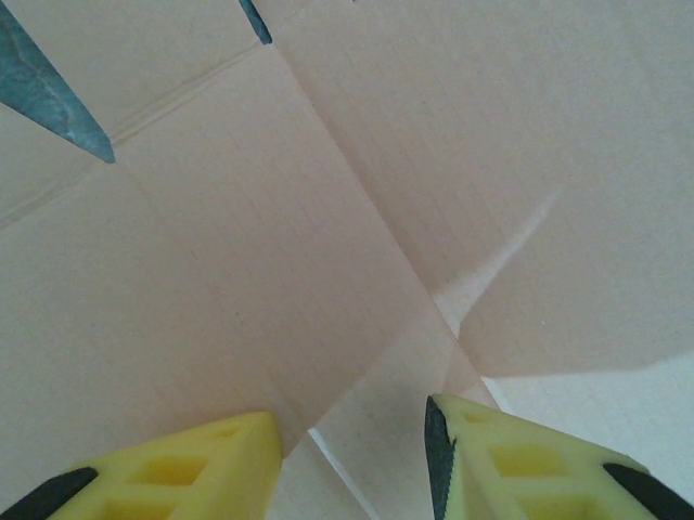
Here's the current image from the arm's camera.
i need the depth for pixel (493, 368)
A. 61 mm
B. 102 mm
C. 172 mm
B
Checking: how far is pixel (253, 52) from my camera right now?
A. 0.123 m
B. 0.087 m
B
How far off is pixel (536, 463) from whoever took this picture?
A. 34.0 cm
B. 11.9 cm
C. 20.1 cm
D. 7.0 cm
D
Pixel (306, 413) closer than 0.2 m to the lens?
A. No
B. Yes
B
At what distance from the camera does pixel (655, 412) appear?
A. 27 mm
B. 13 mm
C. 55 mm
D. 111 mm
D
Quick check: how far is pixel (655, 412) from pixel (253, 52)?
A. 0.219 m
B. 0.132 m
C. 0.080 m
B
